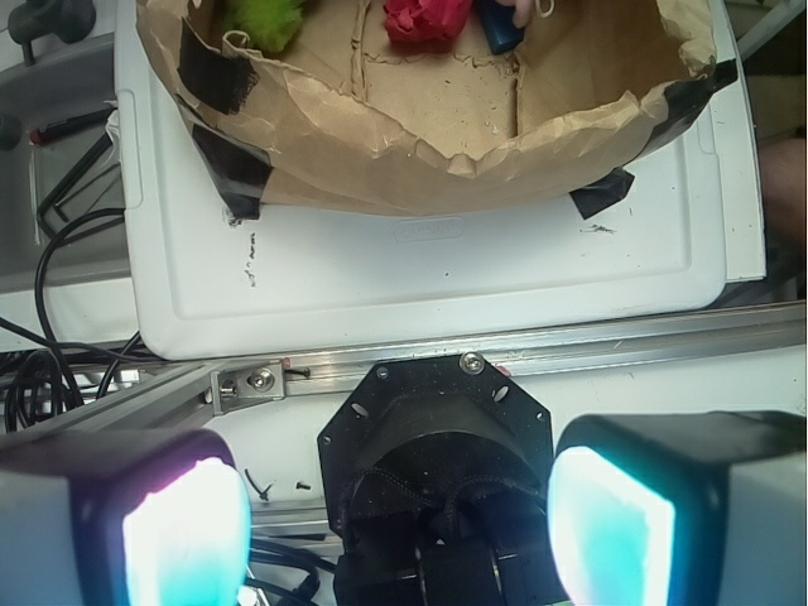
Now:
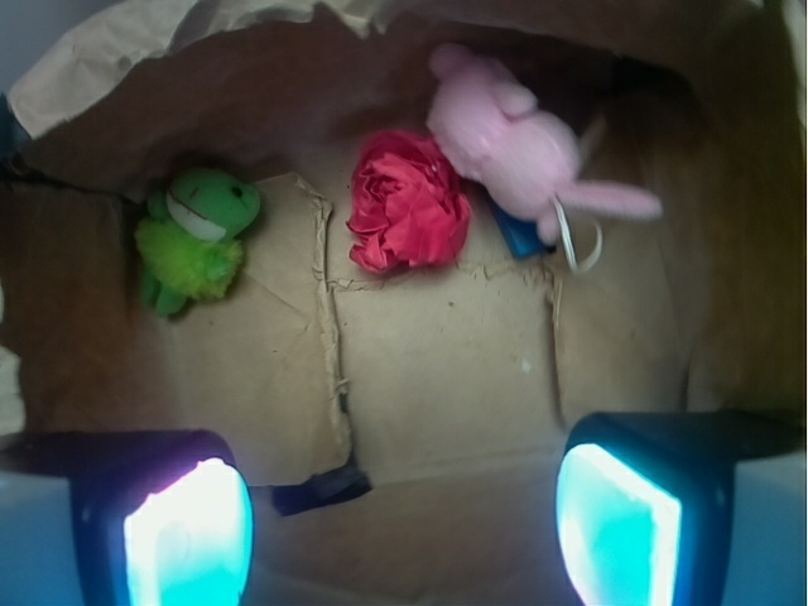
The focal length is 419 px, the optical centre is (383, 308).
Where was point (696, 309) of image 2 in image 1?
[607, 97]
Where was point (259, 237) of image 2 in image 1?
[312, 16]
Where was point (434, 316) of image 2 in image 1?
[435, 88]
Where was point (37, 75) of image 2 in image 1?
out of view
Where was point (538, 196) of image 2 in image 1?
out of view
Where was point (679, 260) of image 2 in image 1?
[600, 66]
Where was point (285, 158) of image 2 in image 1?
out of view
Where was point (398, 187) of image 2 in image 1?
out of view
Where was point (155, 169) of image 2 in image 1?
out of view
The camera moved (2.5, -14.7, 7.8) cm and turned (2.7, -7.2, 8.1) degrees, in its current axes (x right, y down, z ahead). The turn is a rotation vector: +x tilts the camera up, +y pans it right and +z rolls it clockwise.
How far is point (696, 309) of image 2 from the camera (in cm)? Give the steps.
Match in image 1: (607, 97)
Lens distortion: too large to triangulate
Depth by eye ≈ 16.9 cm
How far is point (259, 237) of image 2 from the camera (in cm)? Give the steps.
Match in image 1: (312, 16)
Lens distortion: too large to triangulate
Depth by eye ≈ 21.4 cm
